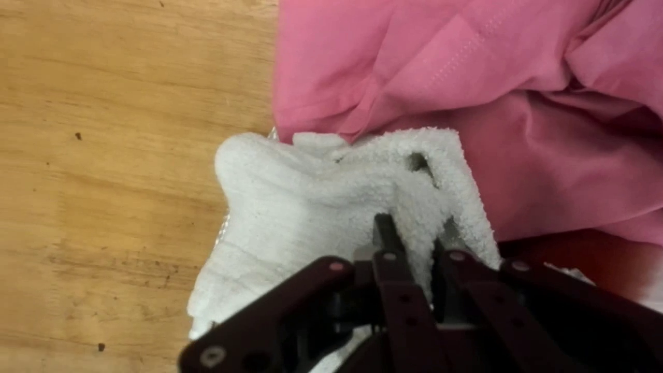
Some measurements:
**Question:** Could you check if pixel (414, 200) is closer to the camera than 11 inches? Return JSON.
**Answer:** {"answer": true}

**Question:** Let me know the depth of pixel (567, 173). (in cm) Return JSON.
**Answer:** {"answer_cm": 17.6}

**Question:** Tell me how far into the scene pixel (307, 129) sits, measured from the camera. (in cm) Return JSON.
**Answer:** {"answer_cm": 21.0}

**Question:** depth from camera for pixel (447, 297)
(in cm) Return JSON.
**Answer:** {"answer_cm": 12.2}

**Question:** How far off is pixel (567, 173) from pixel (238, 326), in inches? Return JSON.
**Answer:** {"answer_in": 6.3}

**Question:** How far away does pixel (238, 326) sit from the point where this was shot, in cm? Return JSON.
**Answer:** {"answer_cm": 9.3}

